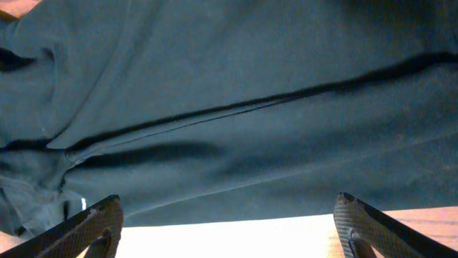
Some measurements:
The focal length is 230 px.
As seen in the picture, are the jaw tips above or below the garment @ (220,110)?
below

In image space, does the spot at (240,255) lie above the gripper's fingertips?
no

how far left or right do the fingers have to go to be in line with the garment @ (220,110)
0.7 centimeters to the left

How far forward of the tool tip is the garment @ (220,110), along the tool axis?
13.1 centimeters

